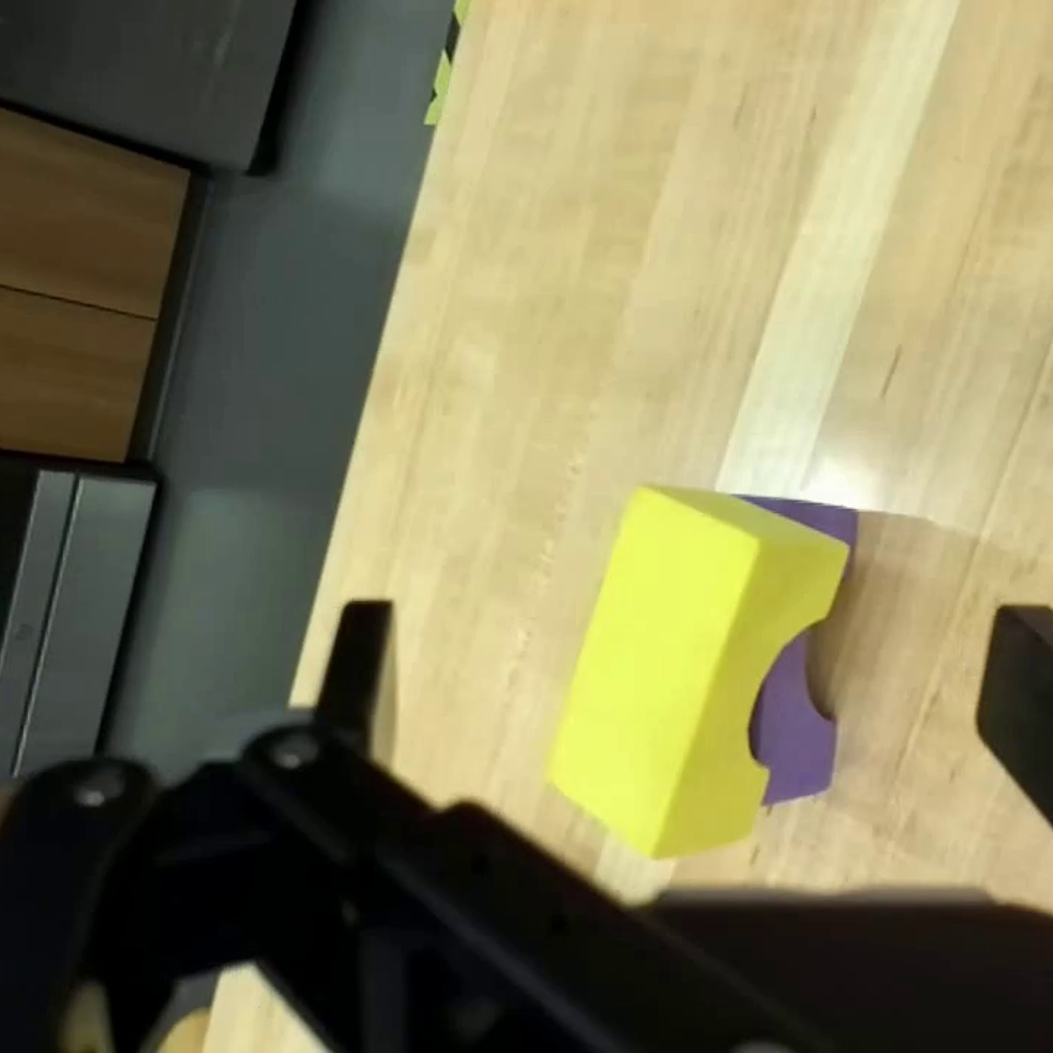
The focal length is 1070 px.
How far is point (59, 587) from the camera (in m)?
2.562
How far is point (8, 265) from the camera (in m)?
2.225
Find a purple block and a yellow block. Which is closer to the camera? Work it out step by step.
Purple block: pixel (790, 729), depth ≈ 26.8 cm
Yellow block: pixel (724, 572), depth ≈ 22.9 cm
Comparison: 22.9 < 26.8
Closer to the camera: yellow block
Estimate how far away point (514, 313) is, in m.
0.393
